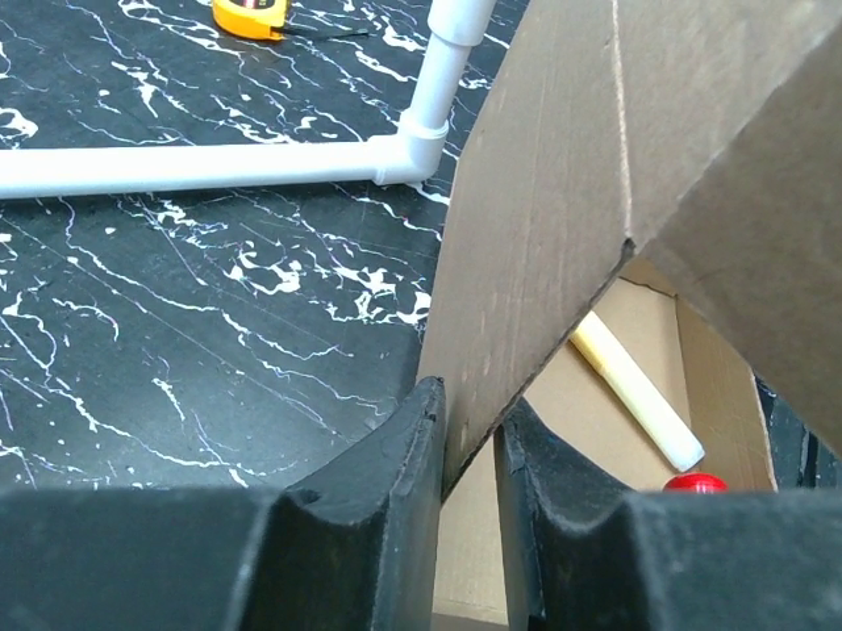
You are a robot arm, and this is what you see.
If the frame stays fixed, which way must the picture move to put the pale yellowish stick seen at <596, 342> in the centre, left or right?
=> Left
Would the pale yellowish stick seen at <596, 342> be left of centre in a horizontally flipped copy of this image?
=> Yes
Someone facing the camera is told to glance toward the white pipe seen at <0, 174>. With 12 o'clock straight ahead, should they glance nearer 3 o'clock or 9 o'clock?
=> 3 o'clock
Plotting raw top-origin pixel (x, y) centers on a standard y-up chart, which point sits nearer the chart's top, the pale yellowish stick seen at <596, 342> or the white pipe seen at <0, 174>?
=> The pale yellowish stick
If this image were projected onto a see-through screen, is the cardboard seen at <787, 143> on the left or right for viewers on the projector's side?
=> Right
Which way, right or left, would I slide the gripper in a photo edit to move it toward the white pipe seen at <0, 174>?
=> Left
